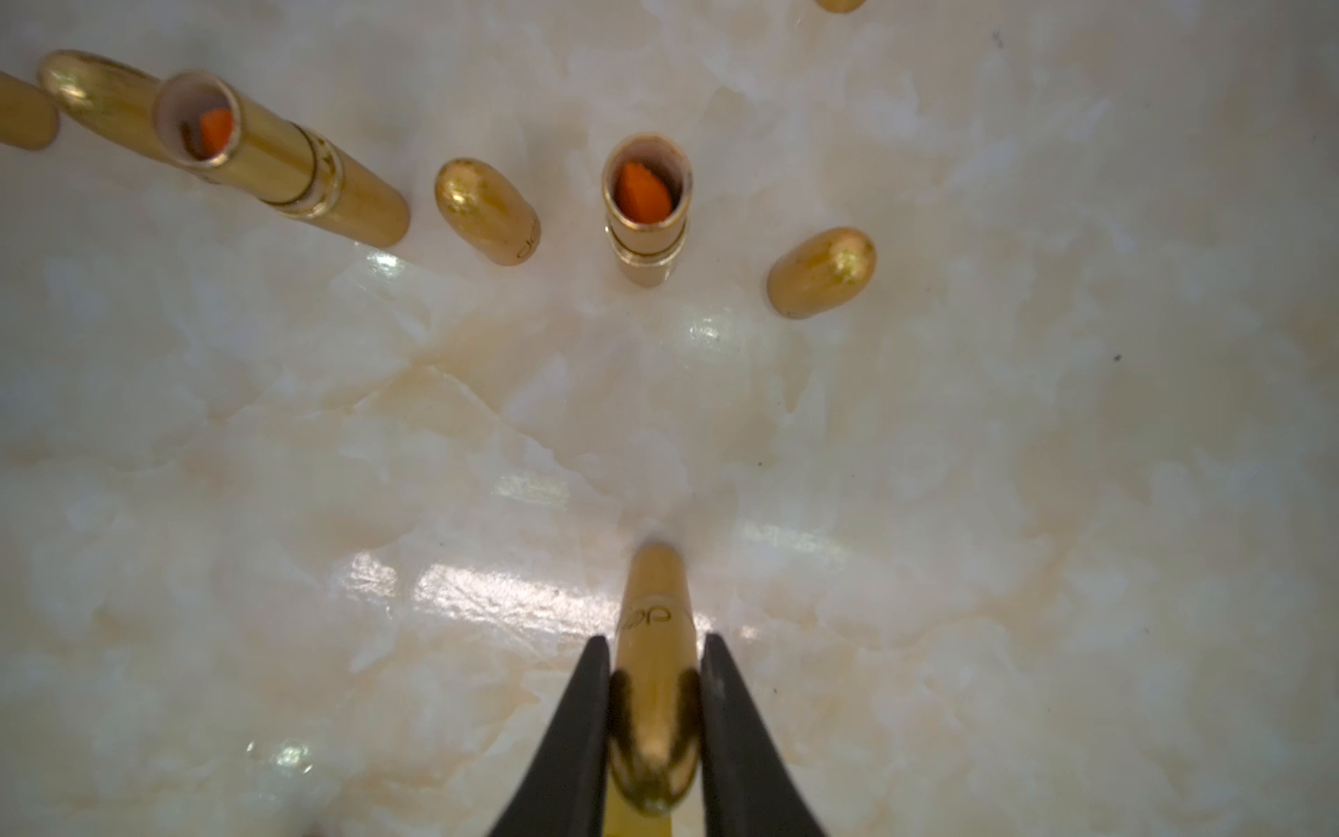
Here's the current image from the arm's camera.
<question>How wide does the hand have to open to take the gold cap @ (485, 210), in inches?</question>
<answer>0.7 inches</answer>
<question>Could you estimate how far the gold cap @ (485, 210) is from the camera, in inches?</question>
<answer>4.3 inches</answer>
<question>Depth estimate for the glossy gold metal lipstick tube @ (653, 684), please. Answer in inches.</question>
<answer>3.2 inches</answer>
